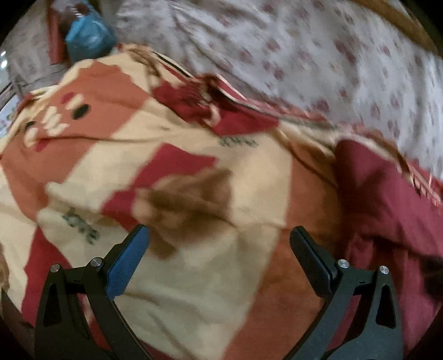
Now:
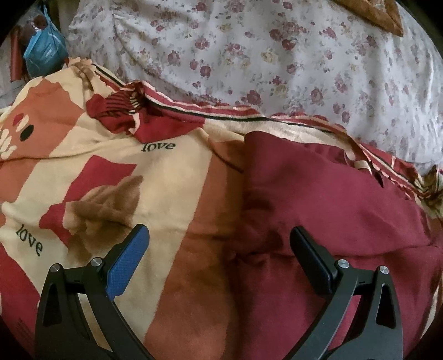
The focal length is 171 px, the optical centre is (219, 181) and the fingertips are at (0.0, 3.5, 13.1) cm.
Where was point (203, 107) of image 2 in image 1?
[276, 109]
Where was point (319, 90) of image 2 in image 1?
[377, 105]
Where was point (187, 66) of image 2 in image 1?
[260, 65]
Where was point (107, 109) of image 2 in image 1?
[180, 97]
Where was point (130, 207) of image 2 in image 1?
[223, 200]
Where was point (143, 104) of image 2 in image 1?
[214, 98]
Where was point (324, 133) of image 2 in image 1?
[379, 146]
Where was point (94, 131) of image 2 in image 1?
[163, 118]
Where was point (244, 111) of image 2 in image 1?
[314, 117]
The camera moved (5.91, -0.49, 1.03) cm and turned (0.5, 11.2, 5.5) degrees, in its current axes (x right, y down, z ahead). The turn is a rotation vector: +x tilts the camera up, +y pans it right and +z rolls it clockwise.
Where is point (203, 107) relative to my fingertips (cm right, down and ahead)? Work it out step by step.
Match in image 1: (276, 109)
Lens distortion: too large to triangulate
Depth ≈ 26.9 cm
Right of the camera ≈ -2.7 cm
Down from the camera ≈ -12.4 cm
From the fingertips = (right, down, depth) - fingertips = (-2.7, -12.4, 26.9) - (0.0, 3.5, 13.1) = (-2.7, -15.9, 13.8) cm
Between the fingers? no
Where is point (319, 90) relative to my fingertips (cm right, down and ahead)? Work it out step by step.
Match in image 1: (377, 105)
Lens distortion: too large to triangulate
Depth ≈ 22.2 cm
Right of the camera ≈ 16.9 cm
Down from the camera ≈ -15.3 cm
From the fingertips = (right, down, depth) - fingertips = (16.9, -15.3, 22.2) - (0.0, 3.5, 13.1) = (16.9, -18.8, 9.1) cm
Between the fingers? no
